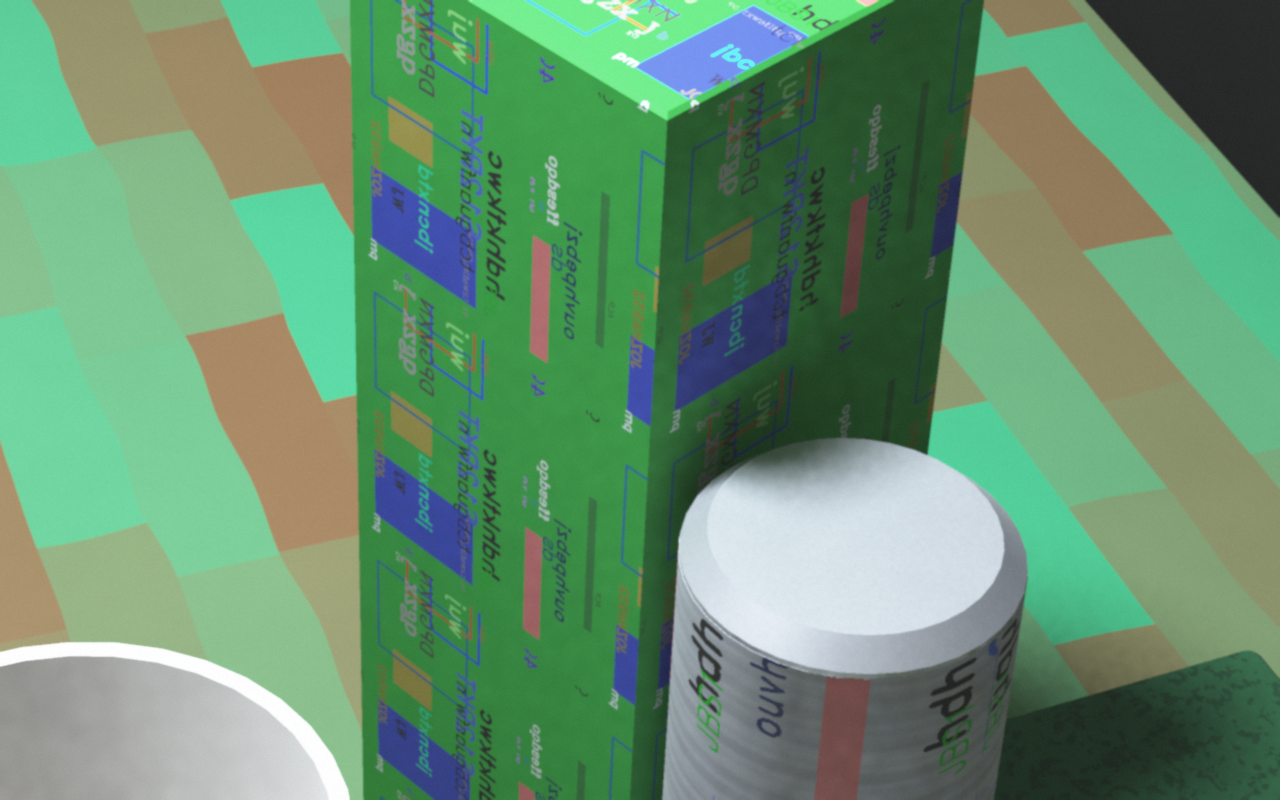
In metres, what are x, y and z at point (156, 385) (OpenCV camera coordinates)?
(-0.107, -0.003, 0.734)

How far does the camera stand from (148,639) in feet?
2.200

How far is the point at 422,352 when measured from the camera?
545 millimetres

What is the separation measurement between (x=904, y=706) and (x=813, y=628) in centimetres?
1.8

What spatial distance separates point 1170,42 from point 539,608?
0.709 m

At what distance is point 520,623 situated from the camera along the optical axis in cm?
56.0

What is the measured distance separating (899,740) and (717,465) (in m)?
0.059

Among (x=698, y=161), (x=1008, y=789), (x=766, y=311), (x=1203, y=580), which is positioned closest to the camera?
(x=698, y=161)

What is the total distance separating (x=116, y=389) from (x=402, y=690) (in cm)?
16.1

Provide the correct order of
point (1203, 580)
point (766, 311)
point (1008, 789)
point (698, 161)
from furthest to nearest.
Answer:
point (1203, 580) → point (1008, 789) → point (766, 311) → point (698, 161)

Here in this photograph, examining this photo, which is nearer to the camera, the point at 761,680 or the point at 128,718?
the point at 761,680

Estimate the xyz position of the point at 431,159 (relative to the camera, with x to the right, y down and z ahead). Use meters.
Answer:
(-0.033, -0.038, 0.519)

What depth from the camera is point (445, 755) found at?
0.598m

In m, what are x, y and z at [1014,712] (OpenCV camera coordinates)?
(0.075, 0.063, 0.664)

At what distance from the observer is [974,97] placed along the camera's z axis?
0.836 metres

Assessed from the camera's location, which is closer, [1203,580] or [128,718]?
[128,718]

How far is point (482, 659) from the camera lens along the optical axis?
57.4cm

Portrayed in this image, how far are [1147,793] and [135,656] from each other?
0.628ft

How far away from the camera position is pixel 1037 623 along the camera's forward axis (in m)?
0.685

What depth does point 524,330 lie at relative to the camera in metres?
0.521

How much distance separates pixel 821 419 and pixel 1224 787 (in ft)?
0.403

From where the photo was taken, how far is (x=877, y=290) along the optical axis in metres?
0.537

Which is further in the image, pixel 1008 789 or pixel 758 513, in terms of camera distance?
pixel 1008 789
